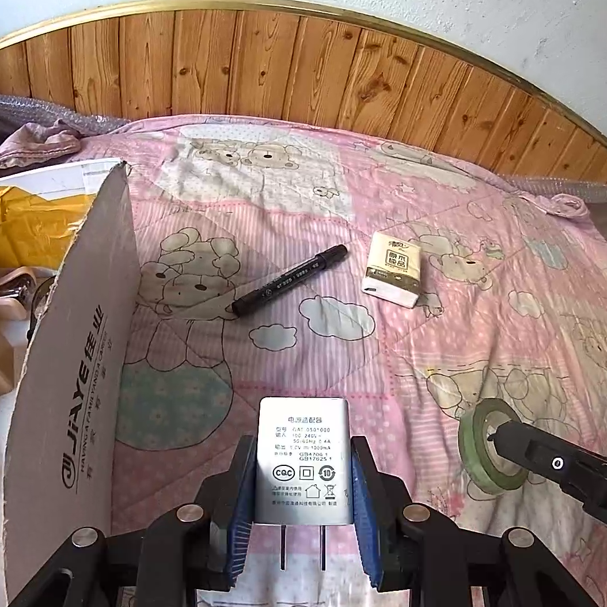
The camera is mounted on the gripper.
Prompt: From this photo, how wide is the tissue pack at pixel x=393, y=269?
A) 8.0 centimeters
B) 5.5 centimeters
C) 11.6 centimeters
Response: B) 5.5 centimeters

